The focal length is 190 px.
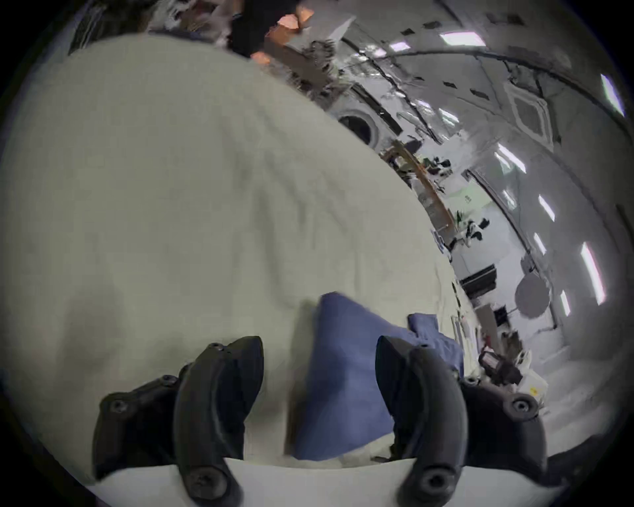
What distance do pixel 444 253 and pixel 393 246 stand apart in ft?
2.918

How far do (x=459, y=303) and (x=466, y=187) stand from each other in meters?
5.588

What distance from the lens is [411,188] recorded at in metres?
4.102

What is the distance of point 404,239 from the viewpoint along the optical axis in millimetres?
456

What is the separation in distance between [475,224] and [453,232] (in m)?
0.583

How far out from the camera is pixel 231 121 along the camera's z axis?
0.658ft

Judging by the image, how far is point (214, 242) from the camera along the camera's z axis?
0.410 feet

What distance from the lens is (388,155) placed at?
152.8 centimetres

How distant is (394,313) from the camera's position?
0.841 feet

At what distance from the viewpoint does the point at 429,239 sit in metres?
0.766

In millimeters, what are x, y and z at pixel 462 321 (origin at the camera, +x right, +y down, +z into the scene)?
(585, 274, 580)

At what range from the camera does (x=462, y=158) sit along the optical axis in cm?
483.4

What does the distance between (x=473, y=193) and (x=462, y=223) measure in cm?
156.2

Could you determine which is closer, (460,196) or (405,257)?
(405,257)

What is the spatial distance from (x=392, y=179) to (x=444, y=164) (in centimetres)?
415.9

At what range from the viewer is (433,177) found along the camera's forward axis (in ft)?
12.266

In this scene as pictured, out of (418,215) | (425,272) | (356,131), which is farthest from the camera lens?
(356,131)

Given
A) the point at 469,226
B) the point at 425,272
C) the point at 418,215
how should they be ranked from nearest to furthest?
the point at 425,272, the point at 418,215, the point at 469,226

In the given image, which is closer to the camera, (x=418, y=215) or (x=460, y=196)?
(x=418, y=215)

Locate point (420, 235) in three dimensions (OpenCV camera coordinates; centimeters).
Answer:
(39.2, -7.2, 64.5)

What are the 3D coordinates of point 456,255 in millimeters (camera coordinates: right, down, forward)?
(3518, 32, 3941)

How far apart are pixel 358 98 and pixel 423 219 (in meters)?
1.017

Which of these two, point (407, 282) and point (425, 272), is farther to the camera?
point (425, 272)
